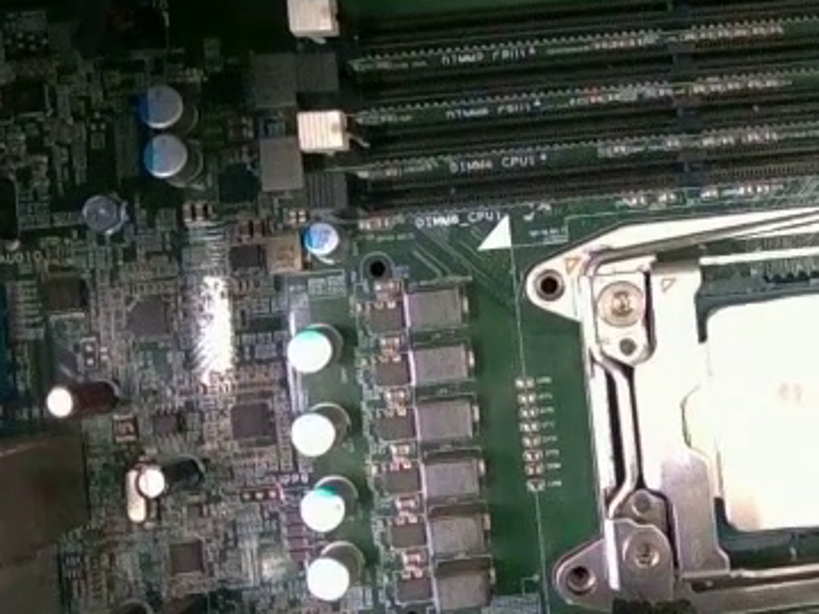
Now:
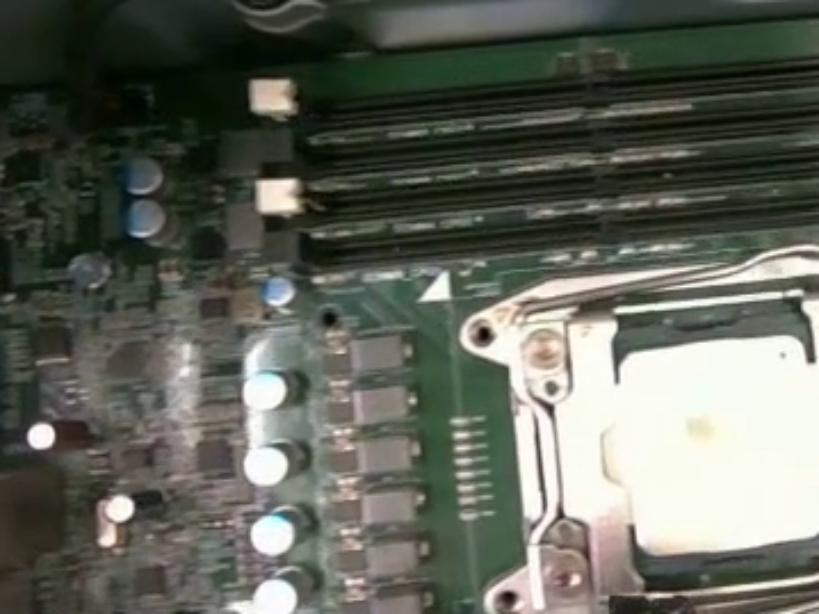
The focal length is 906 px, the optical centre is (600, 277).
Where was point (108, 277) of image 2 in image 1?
[125, 221]
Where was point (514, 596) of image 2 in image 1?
[585, 573]
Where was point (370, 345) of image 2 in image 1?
[425, 299]
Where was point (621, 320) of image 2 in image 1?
[706, 272]
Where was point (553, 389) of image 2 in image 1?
[629, 348]
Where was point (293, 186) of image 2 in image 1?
[337, 119]
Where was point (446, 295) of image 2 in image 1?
[508, 242]
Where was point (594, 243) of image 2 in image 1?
[673, 184]
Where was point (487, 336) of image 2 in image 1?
[554, 288]
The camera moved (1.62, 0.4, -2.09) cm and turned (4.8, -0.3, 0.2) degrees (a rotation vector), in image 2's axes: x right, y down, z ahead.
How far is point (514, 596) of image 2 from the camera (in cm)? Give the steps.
Match in image 1: (585, 573)
Lens distortion: small
With the camera's turn undone = (585, 573) rotated by (-4.8, 0.3, -0.2) degrees = (591, 660)
Shift in x = 591 - 514 = 77 px
Pixels from centre = 591 - 600 = -9 px
Depth = (focal length · move right - pixels from centre · move ahead) / shift = (906 · 1.62 - (-9) · (-2.09)) / 77 = (1467.72 - 18.81) / 77 = 1448.91 / 77 = 18.8 cm
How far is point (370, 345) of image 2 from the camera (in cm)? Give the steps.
Match in image 1: (425, 299)
Lens distortion: small
With the camera's turn undone = (425, 299) rotated by (-4.8, 0.3, -0.2) degrees = (429, 376)
Shift in x = 429 - 370 = 59 px
Pixels from centre = 429 - 600 = -171 px
Depth = (focal length · move right - pixels from centre · move ahead) / shift = (906 · 1.62 - (-171) · (-2.09)) / 59 = (1467.72 - 357.39) / 59 = 1110.33 / 59 = 18.8 cm
